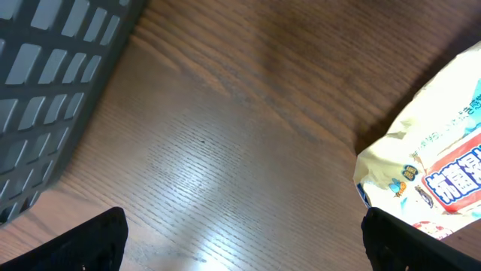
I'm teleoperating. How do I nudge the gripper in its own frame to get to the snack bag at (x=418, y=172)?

15.9 cm right / 5.3 cm down / 11.1 cm forward

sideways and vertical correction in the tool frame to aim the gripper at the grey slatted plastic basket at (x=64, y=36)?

11.2 cm left / 6.2 cm up

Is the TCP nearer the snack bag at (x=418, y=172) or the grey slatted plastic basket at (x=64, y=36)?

grey slatted plastic basket

